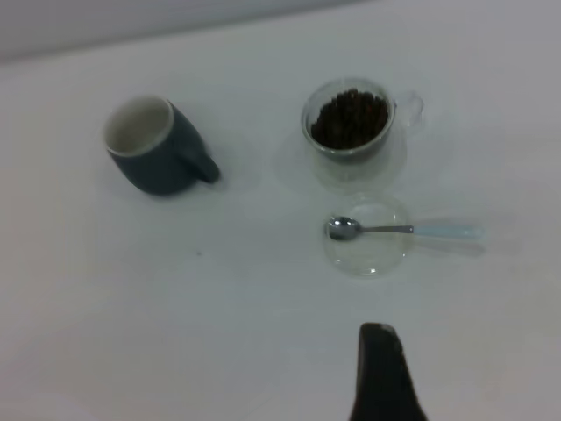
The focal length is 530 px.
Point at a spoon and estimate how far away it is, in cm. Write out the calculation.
Location: (344, 228)
Opposite edges: (327, 228), (480, 228)
Apparent size = 480 − 327 = 153 px
Actual size ≈ 14.1 cm
Distance = focal length × actual size / apparent size = 530 × 14.1 / 153 = 48.8 cm
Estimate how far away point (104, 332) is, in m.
0.547
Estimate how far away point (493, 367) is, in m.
0.436
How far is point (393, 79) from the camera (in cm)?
60.4
